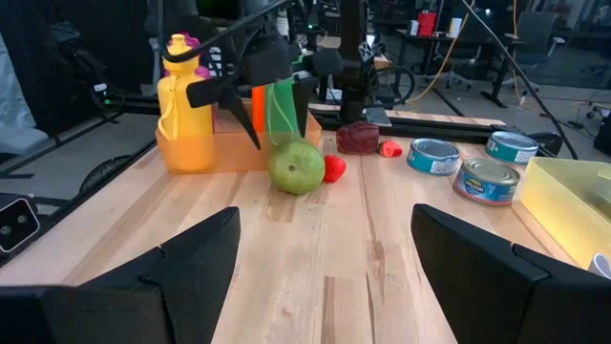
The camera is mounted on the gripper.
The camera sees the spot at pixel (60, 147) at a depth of 7.9 ft.
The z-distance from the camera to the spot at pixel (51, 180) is 6.5 ft.
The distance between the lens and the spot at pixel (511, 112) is 11.7 ft.
